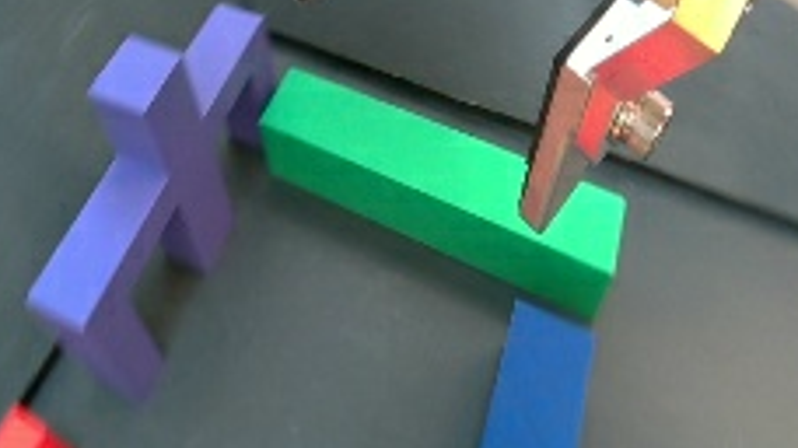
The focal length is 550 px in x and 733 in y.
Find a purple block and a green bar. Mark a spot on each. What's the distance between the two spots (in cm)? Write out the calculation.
Purple block: at (162, 110), depth ≈ 24.5 cm
Green bar: at (453, 190), depth ≈ 28.8 cm
Offset in the image plane ≈ 13.8 cm
Depth offset = 28.8 − 24.5 = 4.3 cm
Distance = √(offset in the image plane² + depth offset²) = √(13.8² + 4.3²) = 14.5 cm
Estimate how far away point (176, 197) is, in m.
0.269
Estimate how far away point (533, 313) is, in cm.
25.2
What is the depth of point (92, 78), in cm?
31.7
